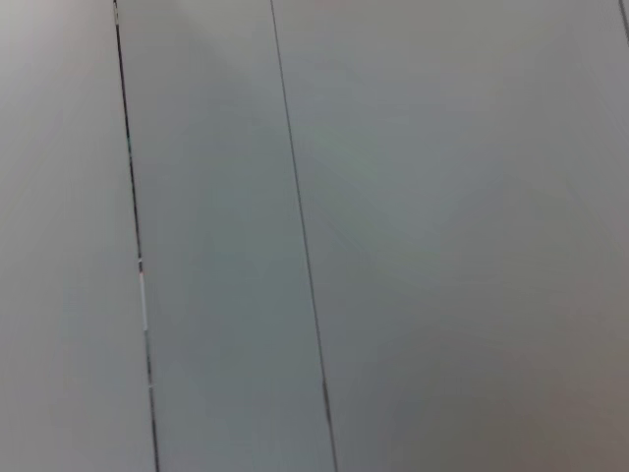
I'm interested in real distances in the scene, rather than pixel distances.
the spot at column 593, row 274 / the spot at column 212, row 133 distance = 0.578 m
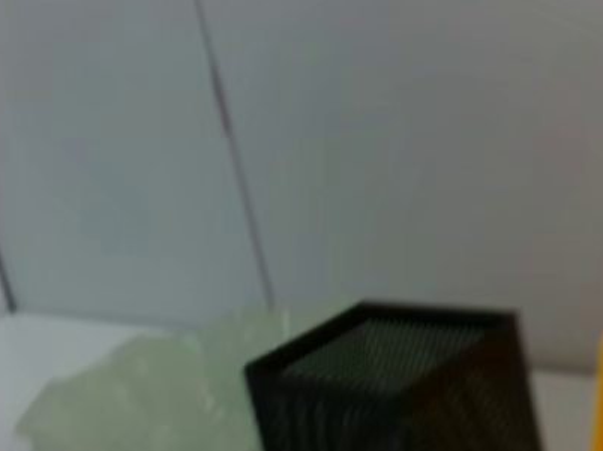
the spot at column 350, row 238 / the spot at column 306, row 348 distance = 0.267 m
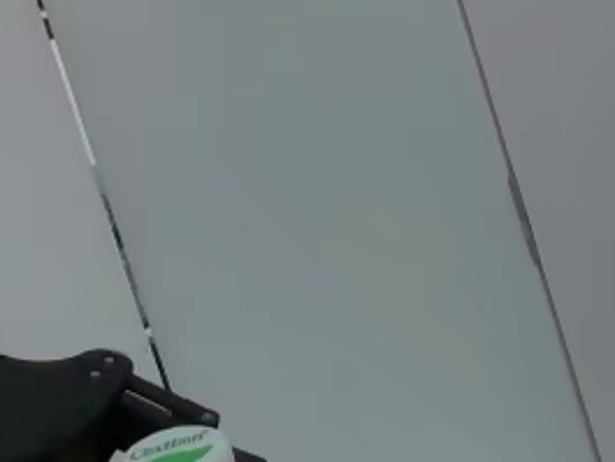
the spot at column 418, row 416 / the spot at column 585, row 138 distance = 0.230 m
